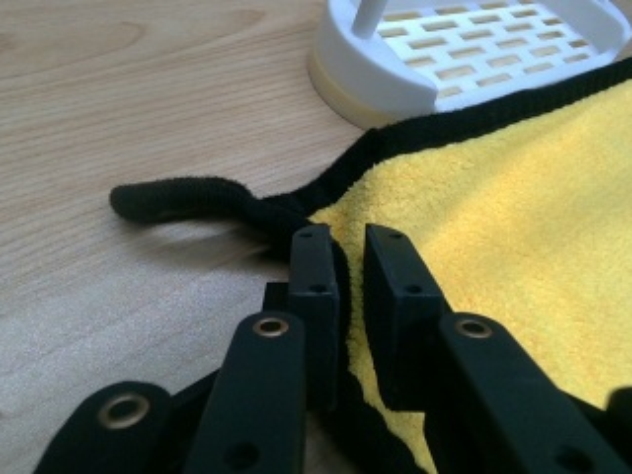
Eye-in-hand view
Looking through the camera, pixel x=119, y=237 is about 11.0 centimetres away.
In camera coordinates, pixel x=241, y=364 has a depth of 6.1 centimetres.
Pixel x=453, y=316 lies at roughly 7.3 centimetres from the camera.
The direct distance between pixel x=119, y=237 and pixel x=457, y=34 works out to 16.3 centimetres.
The z-distance from the camera to pixel x=457, y=34 is 18.8 centimetres.
The distance separating pixel x=241, y=364 and pixel x=597, y=162 is roughly 17.8 centimetres.
Measured point to point, pixel x=54, y=247 and pixel x=453, y=316 are 9.4 centimetres apart.
Ranking pixel x=597, y=162 and pixel x=54, y=247 by depth, the farther comes out as pixel x=597, y=162.
